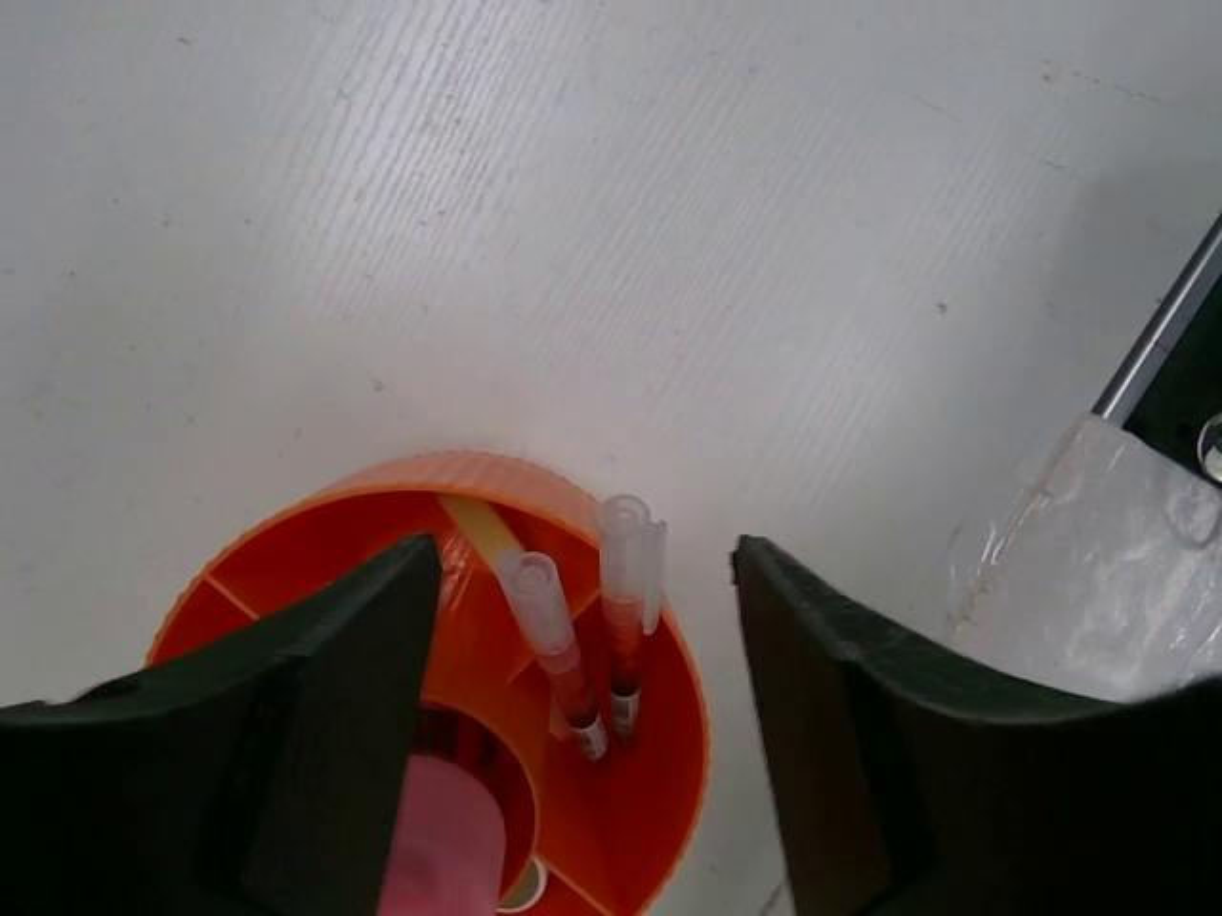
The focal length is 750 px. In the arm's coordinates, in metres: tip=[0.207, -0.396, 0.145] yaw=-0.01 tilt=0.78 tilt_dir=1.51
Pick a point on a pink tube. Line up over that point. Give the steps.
Pink tube: pixel (447, 853)
Where the gripper would land: (585, 512)
Error right in the picture ≈ -0.026 m
Error up in the picture ≈ -0.054 m
Picture right, in the arm's axes = (cos(yaw), sin(yaw)) = (cos(-0.01), sin(-0.01)) = (1.000, -0.010)
Picture up, in the arm's axes = (-sin(yaw), cos(yaw)) = (0.010, 1.000)
Move = error right · picture right + error up · picture up = -0.026 · (1.000, -0.010) + (-0.054) · (0.010, 1.000) = (-0.027, -0.054) m
Goal = tip + move = (0.207, -0.396) + (-0.027, -0.054) = (0.180, -0.450) m
Length of the move = √((-0.027)² + (-0.054)²) = 0.060 m
Lined up before the move (within 0.02 m)? 0.060 ≥ 0.02, so no
